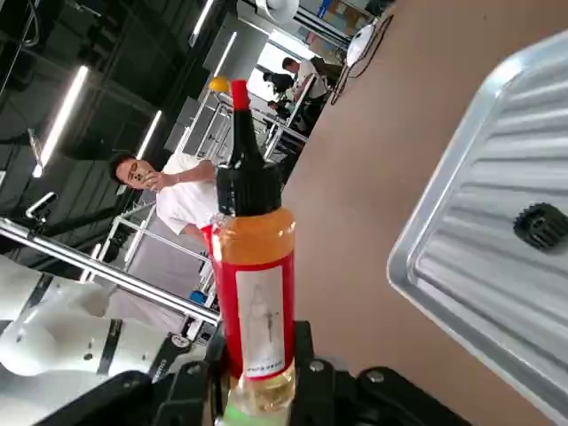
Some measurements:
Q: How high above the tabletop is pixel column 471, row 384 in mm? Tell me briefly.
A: It's 0 mm up.
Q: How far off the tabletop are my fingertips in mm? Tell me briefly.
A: The drop is 112 mm.
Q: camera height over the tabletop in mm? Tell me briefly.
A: It's 153 mm up.
